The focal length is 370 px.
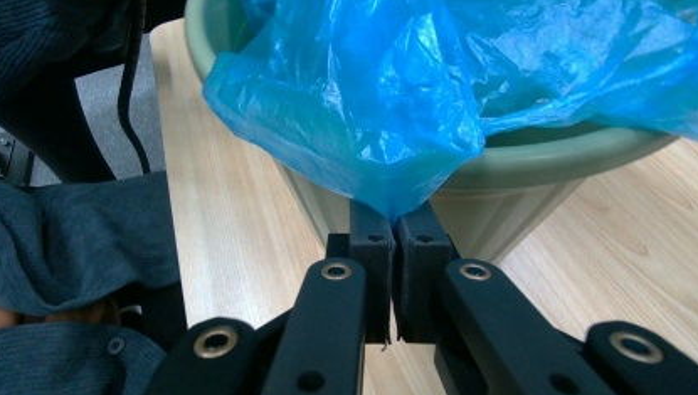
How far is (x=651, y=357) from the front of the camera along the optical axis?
0.172 feet

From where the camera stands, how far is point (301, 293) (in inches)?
2.60

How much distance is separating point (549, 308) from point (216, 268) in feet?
0.854

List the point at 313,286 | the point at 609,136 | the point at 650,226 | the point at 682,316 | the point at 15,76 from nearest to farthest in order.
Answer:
1. the point at 313,286
2. the point at 609,136
3. the point at 682,316
4. the point at 650,226
5. the point at 15,76

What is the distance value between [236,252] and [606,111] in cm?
27.7

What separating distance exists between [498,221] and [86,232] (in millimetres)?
343

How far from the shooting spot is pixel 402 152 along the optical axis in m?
0.086

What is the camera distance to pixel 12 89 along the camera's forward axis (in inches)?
13.57

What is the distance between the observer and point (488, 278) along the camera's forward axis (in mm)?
69

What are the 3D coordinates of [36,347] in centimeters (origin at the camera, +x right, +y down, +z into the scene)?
(-22.0, 10.5, 25.4)

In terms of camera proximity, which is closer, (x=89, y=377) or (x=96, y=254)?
(x=89, y=377)

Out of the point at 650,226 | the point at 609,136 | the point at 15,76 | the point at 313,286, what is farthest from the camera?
the point at 15,76

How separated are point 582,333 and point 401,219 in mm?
241

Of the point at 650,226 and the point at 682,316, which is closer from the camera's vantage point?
the point at 682,316

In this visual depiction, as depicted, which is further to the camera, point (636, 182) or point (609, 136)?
point (636, 182)

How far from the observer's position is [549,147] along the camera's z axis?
0.094 metres

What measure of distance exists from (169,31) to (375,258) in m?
0.561

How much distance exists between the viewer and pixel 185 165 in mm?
368

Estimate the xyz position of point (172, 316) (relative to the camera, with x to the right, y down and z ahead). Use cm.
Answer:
(-15.3, 10.4, 31.5)

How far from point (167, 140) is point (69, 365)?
0.734ft

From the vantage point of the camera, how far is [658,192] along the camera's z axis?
1.024 ft

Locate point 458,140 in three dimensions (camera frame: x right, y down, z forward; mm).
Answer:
(26, -13, 86)

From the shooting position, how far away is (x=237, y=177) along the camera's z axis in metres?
0.354
